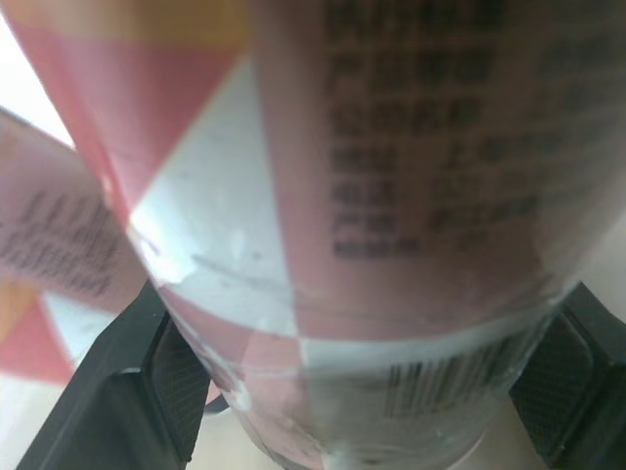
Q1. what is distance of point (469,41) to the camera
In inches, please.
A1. 1.3

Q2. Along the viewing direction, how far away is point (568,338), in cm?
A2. 6.0

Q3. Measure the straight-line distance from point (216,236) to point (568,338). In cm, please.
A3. 5.6

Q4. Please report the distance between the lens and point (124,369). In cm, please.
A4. 5.6

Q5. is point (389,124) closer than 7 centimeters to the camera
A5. yes

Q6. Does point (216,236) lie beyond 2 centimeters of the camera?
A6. yes

